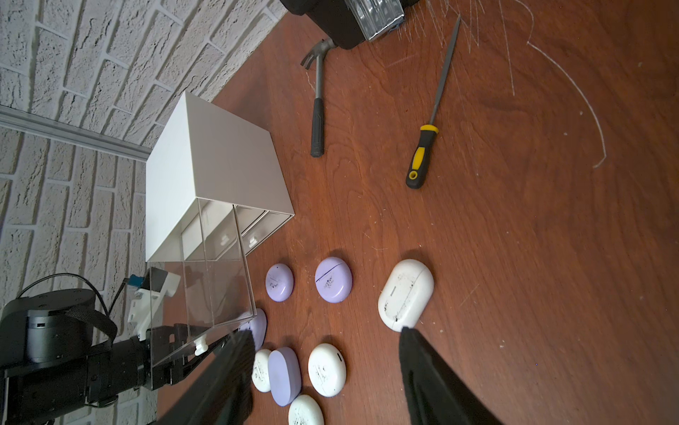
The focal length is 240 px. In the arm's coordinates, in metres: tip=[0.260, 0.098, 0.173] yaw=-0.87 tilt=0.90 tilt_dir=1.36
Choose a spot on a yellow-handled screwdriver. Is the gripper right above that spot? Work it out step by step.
Yellow-handled screwdriver: pixel (416, 176)
Where the gripper would land: (437, 296)
Gap right in the picture ~ -0.008 m
Gap up in the picture ~ 0.109 m
Picture right, in the arm's axes = (cos(yaw), sin(yaw)) = (cos(-0.87), sin(-0.87)) = (0.645, -0.764)
Picture up, in the arm's axes = (-sin(yaw), cos(yaw)) = (0.764, 0.645)
Move = gap right * picture right + gap up * picture up = -0.008 * (0.645, -0.764) + 0.109 * (0.764, 0.645) = (0.078, 0.076) m
Target = tip + move = (0.260, 0.098) + (0.078, 0.076) = (0.338, 0.174) m
Distance to move = sqrt(0.078**2 + 0.076**2) = 0.109 m
Lined up (within 0.02 m)? 0.109 >= 0.02, so no
